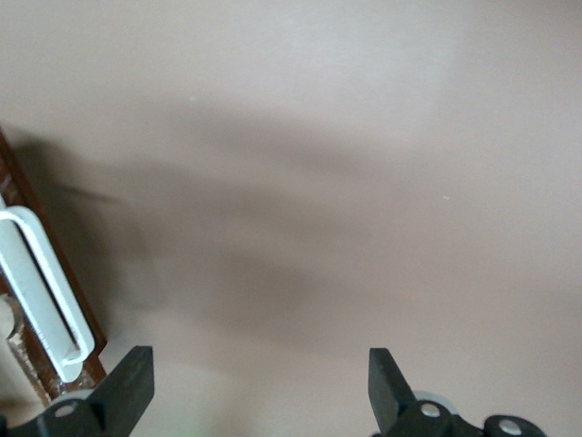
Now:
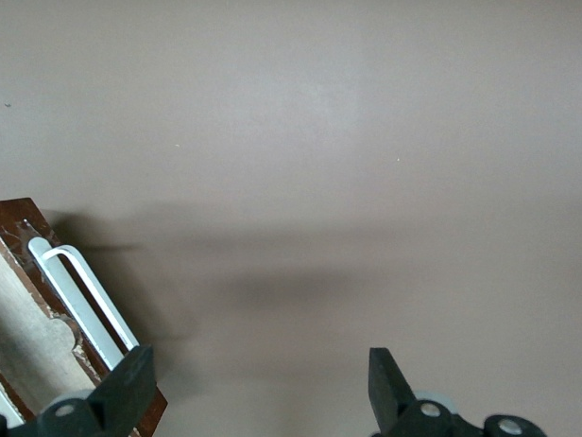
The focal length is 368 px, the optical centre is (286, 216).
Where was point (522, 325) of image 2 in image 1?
[492, 393]
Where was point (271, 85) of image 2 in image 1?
[330, 66]
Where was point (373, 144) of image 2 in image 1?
[423, 175]
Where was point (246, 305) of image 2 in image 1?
[222, 295]
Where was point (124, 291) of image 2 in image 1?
[89, 243]
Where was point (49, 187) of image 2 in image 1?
[19, 100]
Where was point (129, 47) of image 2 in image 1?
out of view
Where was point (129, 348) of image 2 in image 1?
[79, 336]
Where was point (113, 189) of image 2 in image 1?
[101, 128]
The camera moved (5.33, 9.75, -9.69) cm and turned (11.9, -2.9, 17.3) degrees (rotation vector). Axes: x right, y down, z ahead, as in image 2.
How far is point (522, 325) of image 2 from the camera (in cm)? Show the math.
Same point in image 1: (492, 393)
Lens distortion: small
Corrected for the turn = (492, 393) rotated by (-11.9, 2.9, -17.3) degrees = (606, 418)
Disparity in y = 418 - 325 = 93 px
Pixels from centre = 418 - 216 = 202 px
Depth = (focal length × move down - pixels from centre × move ahead) / disparity = (368 × 9.75 - 202 × (-9.69)) / 93 = (3588 - (-1957.38)) / 93 = 5545.38 / 93 = 59.6 cm
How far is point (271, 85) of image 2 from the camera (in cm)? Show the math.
Same point in image 1: (330, 66)
Lens distortion: small
Corrected for the turn = (330, 66) rotated by (-11.9, 2.9, -17.3) degrees = (312, 139)
Disparity in y = 139 - 85 = 54 px
Pixels from centre = 139 - 216 = -77 px
Depth = (focal length × move down - pixels from centre × move ahead) / disparity = (368 × 9.75 - (-77) × (-9.69)) / 54 = (3588 - 746.13) / 54 = 2841.87 / 54 = 52.6 cm
